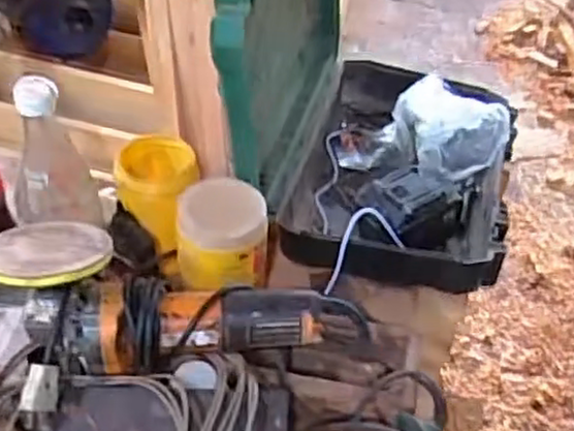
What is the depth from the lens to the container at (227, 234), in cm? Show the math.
Edges: (218, 177), (218, 290)
Real span across the line of sight ≈ 11.7 cm
Span in pixels = 290 - 177 = 113 px
Focal length ≈ 710 px
Depth = focal length × real span / span in pixels = 710 × 11.7 / 113 = 73.5 cm
